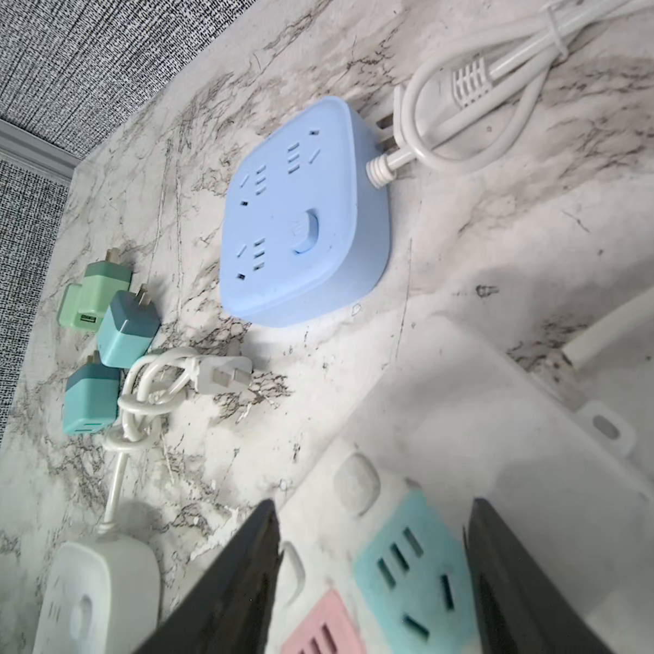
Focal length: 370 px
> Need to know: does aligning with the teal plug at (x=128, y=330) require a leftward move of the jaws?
Yes.
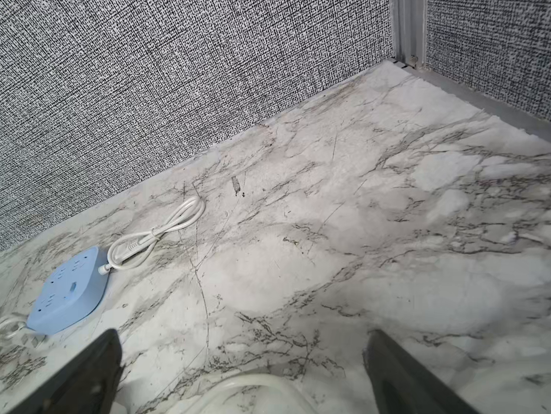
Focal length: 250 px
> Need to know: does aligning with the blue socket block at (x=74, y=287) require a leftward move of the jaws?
Yes.
